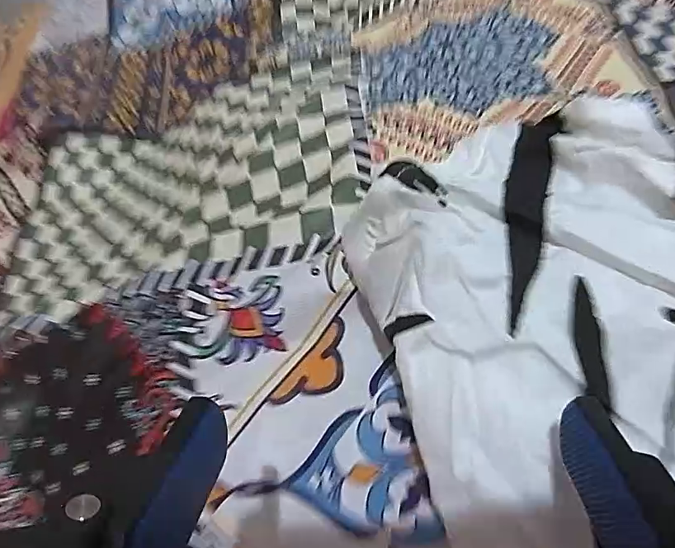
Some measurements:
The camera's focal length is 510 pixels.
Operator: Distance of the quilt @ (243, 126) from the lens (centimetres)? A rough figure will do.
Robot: Depth: 31 centimetres.
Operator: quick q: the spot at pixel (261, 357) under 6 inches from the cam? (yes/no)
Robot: No.
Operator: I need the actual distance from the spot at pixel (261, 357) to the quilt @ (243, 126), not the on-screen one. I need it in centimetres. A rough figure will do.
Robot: Just about 17 centimetres.
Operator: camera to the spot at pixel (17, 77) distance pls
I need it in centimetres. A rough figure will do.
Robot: Somewhere near 41 centimetres.
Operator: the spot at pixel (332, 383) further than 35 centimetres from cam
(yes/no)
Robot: No.
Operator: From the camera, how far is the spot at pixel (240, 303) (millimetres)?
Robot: About 217 millimetres from the camera.
